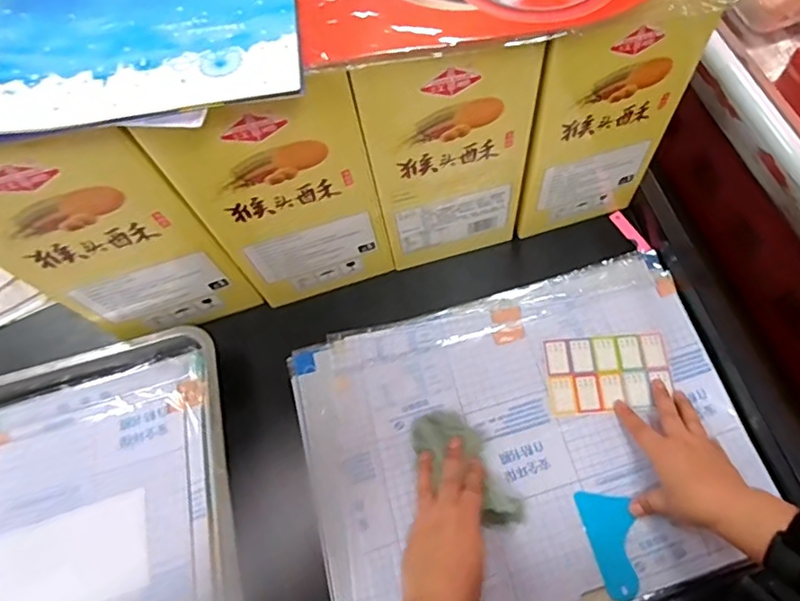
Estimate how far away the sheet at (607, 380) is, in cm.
65.0
